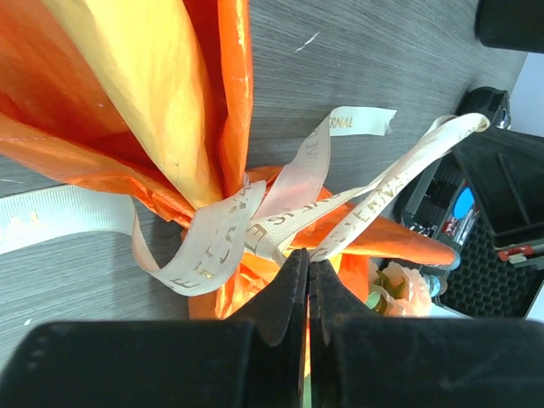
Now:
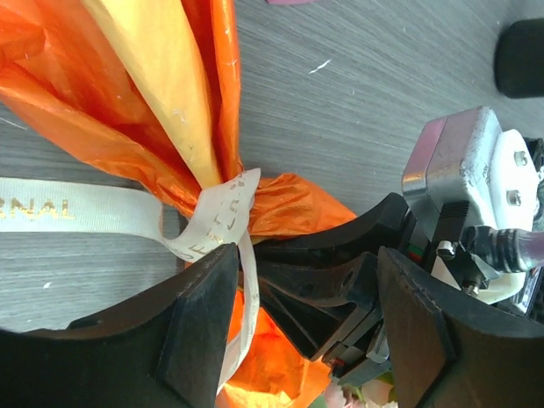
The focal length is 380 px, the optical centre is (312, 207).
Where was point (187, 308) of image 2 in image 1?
on the gripper
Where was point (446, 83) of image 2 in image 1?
[429, 38]
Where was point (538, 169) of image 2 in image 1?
[498, 124]
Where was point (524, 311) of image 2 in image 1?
[460, 244]
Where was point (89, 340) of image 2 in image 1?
on the gripper
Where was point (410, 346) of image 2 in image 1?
on the gripper
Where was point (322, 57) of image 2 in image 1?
[310, 31]
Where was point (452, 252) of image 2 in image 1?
moved
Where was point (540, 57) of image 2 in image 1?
[525, 11]
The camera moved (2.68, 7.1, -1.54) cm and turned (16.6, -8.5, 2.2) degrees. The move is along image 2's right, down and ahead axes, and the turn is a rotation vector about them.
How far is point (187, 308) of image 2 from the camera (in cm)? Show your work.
Match in image 1: it moves with the camera, so can't triangulate
Estimated depth ≈ 8.7 cm
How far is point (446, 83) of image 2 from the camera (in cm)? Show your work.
Match in image 1: (429, 38)
Lens distortion: small
Corrected for the turn = (429, 38) rotated by (-16.6, 8.5, -2.2) degrees = (477, 147)
Shift in y = 147 − 83 = 64 px
Pixels from centre = 147 − 207 = -60 px
Depth = (focal length × move down − pixels from centre × move ahead) / shift = (380 × 7.1 − (-60) × (-1.54)) / 64 = (2698 − 92.4) / 64 = 2605.6 / 64 = 40.7 cm
